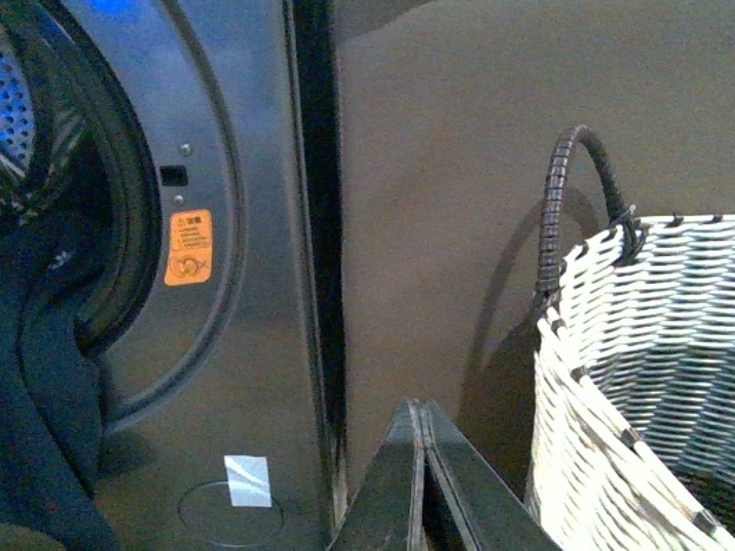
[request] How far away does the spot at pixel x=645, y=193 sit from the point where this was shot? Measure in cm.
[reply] The spot at pixel x=645, y=193 sits about 41.3 centimeters away.
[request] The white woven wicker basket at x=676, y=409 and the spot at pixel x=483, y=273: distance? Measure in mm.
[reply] Roughly 248 millimeters in a straight line.
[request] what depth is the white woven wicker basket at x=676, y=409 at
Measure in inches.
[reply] Estimated at 20.5 inches.
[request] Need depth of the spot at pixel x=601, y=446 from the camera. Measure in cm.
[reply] Looks like 22.0 centimeters.
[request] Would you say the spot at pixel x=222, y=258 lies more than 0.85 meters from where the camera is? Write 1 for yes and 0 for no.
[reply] 0
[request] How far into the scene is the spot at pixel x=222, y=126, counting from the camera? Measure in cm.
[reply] Close to 37.1 centimeters.
